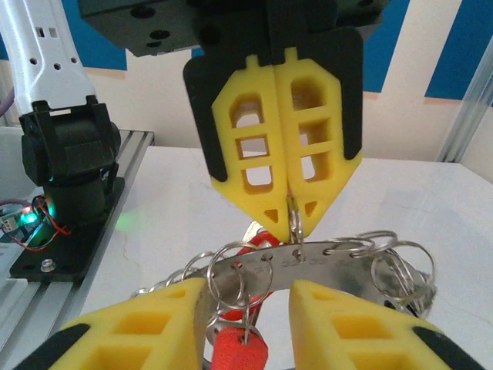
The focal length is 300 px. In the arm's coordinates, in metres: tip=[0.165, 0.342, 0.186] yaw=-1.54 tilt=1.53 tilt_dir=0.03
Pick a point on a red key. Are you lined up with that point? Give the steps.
Red key: pixel (232, 354)
Where the gripper would land if lowered vertically: (237, 357)
Offset right in the image ≈ -0.001 m
Offset up in the image ≈ 0.002 m
Image right, in the arm's axes = (cos(yaw), sin(yaw)) = (cos(-1.54), sin(-1.54)) = (0.031, -1.000)
Image up, in the arm's axes = (-sin(yaw), cos(yaw)) = (1.000, 0.031)
Move = offset right × image right + offset up × image up = -0.001 × (0.031, -1.000) + 0.002 × (1.000, 0.031) = (0.002, 0.001) m
New position = tip + move = (0.165, 0.342) + (0.002, 0.001) = (0.167, 0.343) m
Distance to move = √(0.002² + 0.001²) = 0.002 m
Lined up (within 0.02 m)? 0.002 < 0.02, so yes
